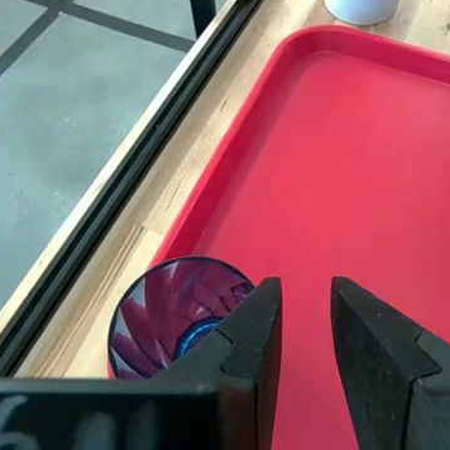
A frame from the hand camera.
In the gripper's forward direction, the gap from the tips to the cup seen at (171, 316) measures 4.9 in.
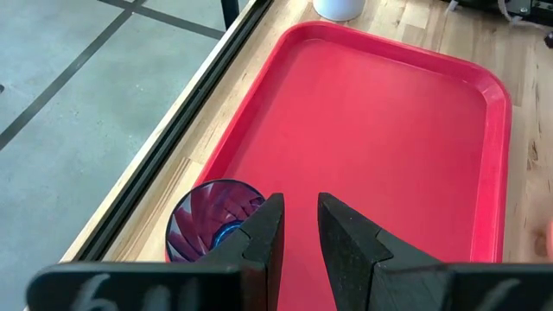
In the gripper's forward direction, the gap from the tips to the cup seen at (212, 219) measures 5.0 in.
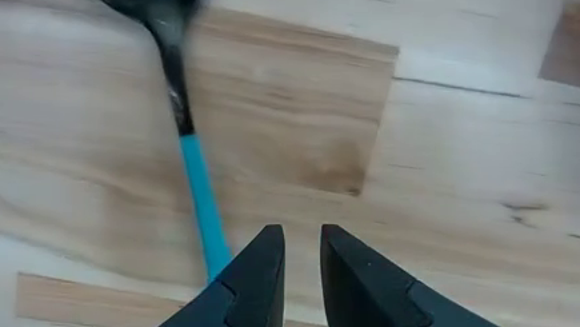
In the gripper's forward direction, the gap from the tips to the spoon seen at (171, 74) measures 0.8 in.
